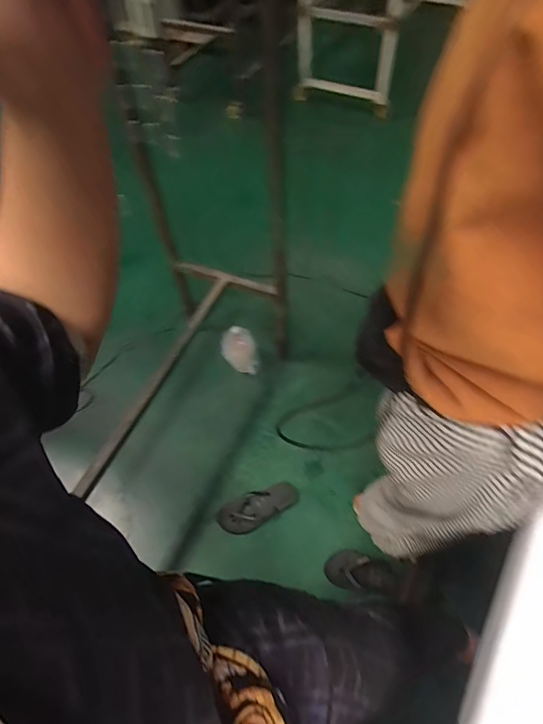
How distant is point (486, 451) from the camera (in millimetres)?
393

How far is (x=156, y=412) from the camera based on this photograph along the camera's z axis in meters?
1.430

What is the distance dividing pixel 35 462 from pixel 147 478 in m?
1.168

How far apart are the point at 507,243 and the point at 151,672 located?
1.046ft

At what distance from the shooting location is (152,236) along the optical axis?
1668 millimetres

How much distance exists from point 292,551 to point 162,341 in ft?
2.877

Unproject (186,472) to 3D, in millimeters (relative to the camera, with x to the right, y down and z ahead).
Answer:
(-274, 360, 1350)

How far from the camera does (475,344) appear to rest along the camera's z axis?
12.02 inches

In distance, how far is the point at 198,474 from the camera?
1.351 meters

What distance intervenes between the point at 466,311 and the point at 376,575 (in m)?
1.008

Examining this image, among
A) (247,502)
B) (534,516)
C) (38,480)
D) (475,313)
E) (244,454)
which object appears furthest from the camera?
(244,454)

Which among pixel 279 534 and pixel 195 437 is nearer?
pixel 279 534

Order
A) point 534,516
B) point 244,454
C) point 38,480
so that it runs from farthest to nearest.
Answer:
1. point 244,454
2. point 534,516
3. point 38,480

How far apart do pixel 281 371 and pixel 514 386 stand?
1188 millimetres

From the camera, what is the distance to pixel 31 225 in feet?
0.826

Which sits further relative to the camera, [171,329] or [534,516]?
[171,329]

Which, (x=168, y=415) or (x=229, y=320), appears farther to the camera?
(x=229, y=320)

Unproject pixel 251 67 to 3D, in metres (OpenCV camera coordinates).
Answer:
(-0.114, -1.648, 2.443)

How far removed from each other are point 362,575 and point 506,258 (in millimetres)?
1063

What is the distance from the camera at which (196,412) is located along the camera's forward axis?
1454mm

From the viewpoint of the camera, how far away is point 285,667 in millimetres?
428

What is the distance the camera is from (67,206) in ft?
0.810

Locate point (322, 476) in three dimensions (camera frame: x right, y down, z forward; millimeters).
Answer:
(156, 357, 1298)
